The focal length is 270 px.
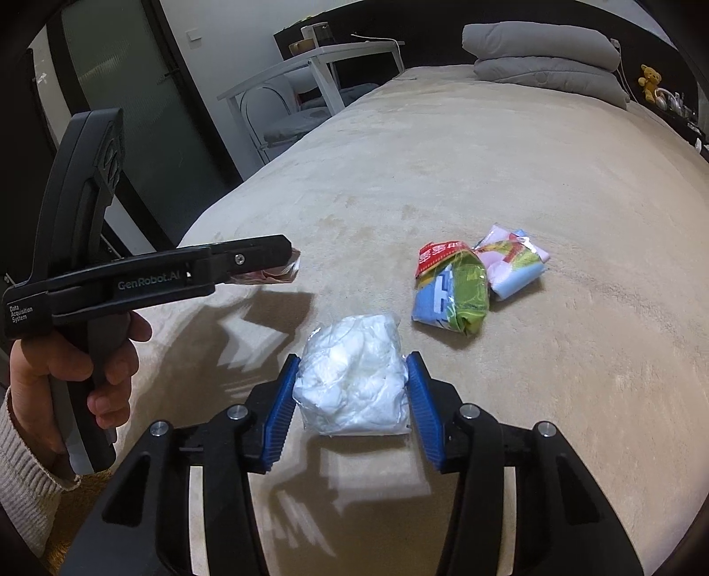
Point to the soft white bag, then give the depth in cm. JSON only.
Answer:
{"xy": [352, 381], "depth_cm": 10.0}

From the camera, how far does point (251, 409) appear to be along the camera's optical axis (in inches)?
3.16

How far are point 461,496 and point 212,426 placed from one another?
0.230ft

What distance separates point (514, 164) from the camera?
0.836 feet

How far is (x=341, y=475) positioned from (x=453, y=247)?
0.153 metres

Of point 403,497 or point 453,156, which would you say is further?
point 453,156

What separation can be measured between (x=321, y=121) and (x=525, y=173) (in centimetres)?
111.4

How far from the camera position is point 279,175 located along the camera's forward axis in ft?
1.272

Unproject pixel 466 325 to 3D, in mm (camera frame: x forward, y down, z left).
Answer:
(139, 17, -63)

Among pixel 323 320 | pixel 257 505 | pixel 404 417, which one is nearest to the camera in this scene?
pixel 404 417

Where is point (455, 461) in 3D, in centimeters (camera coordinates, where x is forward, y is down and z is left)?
(6.0, 4.6, -2.8)

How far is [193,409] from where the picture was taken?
172mm

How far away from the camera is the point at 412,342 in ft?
0.539

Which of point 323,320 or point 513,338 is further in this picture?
point 323,320

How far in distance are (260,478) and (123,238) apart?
140.7cm

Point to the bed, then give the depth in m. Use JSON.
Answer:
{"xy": [488, 155], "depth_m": 0.278}

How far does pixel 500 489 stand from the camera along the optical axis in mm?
44

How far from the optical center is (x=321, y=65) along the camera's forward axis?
700mm

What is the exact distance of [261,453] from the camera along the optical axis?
2.45 inches
